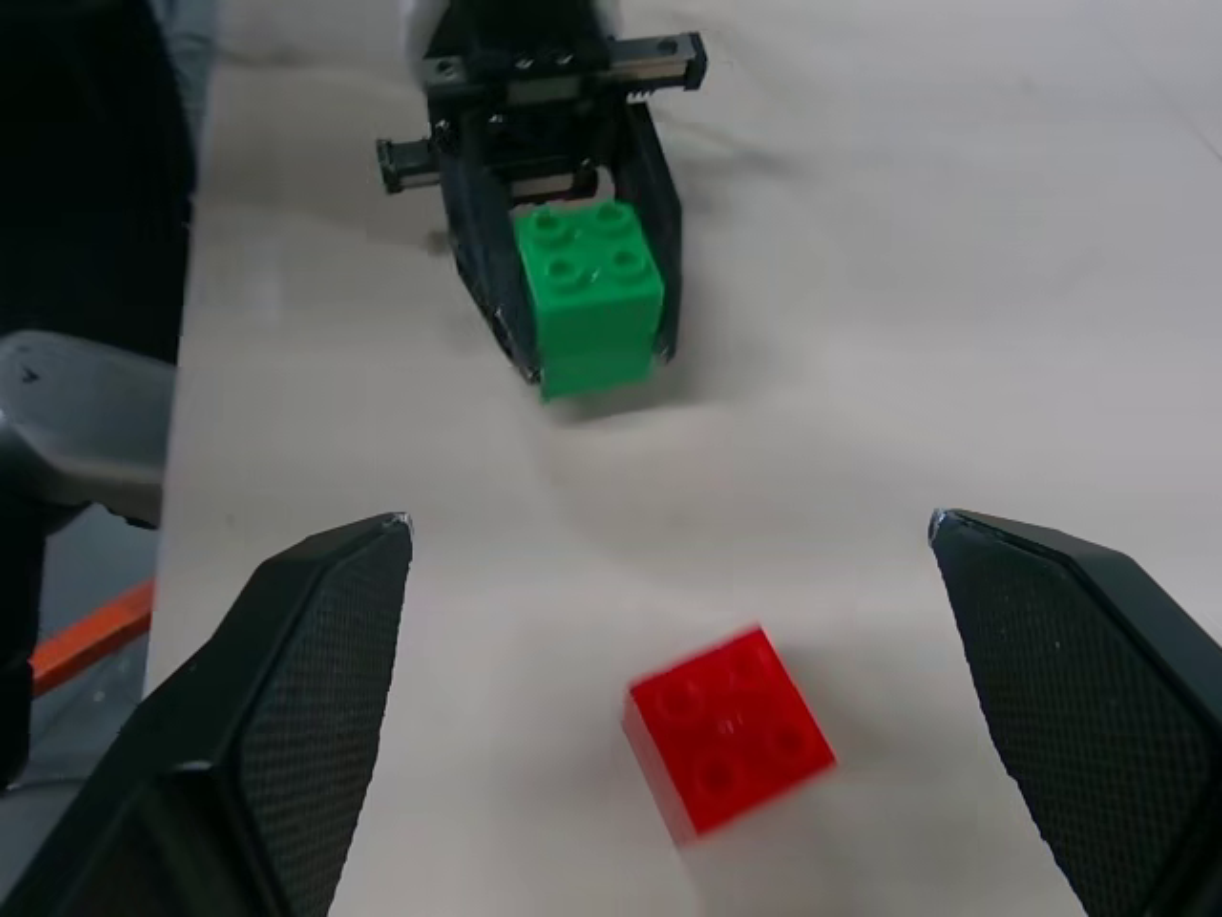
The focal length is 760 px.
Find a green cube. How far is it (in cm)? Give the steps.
Pixel: (596, 285)
Opposite edges: (581, 206), (611, 387)
Span in the image = √((611 − 581)² + (387 − 206)²) = 183 px
Actual span ≈ 4.8 cm
Distance = focal length × actual span ÷ span in the image = 760 × 4.8 ÷ 183 = 19.9 cm
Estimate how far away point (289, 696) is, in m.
0.06
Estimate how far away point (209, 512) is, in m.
0.20
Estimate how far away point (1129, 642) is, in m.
0.07
